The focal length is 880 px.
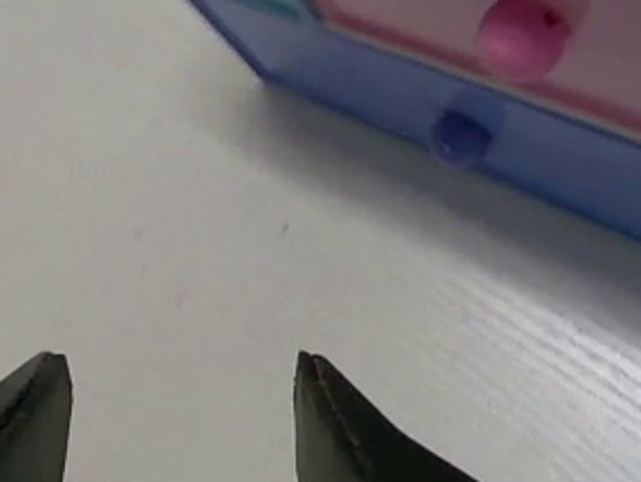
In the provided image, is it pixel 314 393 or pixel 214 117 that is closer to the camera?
pixel 314 393

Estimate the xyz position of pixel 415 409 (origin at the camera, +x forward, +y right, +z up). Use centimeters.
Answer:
(30.5, 3.2, -5.8)

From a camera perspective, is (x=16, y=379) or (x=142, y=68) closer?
(x=16, y=379)

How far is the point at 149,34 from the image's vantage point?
0.418 meters

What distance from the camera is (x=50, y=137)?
421mm

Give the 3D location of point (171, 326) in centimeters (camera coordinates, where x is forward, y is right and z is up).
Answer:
(35.6, -6.2, -3.5)

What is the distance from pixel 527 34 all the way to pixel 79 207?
257 mm

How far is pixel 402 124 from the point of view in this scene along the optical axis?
12.86 inches

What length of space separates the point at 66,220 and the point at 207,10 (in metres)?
0.131

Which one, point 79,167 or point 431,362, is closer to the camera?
point 431,362

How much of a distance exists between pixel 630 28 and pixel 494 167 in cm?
13.0

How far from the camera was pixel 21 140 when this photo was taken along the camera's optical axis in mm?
429

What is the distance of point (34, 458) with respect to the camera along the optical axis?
0.117 m

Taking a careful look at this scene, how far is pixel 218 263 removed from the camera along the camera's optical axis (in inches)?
14.06

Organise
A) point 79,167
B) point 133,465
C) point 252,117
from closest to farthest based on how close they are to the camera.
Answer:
point 133,465 < point 252,117 < point 79,167

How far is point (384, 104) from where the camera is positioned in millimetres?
316

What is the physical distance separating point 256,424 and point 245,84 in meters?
0.149

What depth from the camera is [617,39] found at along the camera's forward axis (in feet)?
0.628

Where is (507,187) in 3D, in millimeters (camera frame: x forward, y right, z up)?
(322, 65, 19)

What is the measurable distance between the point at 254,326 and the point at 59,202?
0.415 feet

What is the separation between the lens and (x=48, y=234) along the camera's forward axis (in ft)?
1.311

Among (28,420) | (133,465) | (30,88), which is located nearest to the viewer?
(28,420)
